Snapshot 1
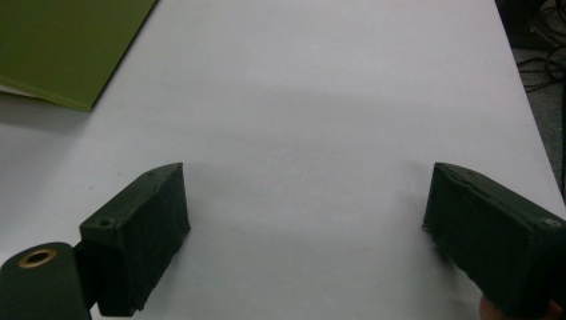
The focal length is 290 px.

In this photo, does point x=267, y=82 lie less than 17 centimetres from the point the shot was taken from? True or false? true
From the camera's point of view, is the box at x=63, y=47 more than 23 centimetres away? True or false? false
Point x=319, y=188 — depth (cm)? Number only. 10.8
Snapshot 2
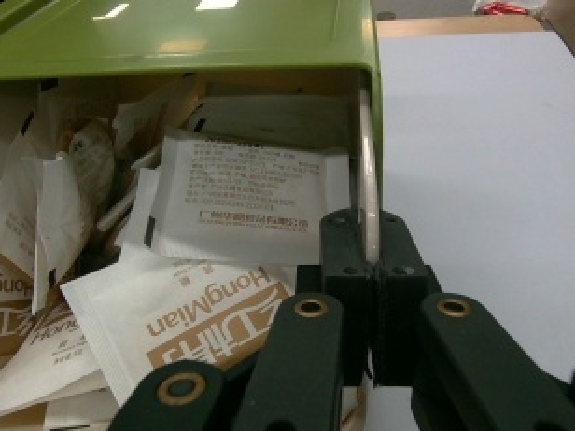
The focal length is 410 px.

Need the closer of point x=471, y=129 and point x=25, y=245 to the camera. point x=25, y=245
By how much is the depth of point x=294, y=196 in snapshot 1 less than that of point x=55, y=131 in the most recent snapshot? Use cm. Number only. 6.1
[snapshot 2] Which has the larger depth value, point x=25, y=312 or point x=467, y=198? point x=467, y=198
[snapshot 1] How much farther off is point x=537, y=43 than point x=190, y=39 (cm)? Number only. 97.7
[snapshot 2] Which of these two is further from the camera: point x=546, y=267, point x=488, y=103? point x=488, y=103
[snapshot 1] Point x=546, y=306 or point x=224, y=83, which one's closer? point x=546, y=306
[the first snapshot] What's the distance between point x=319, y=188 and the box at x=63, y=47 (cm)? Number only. 10.7
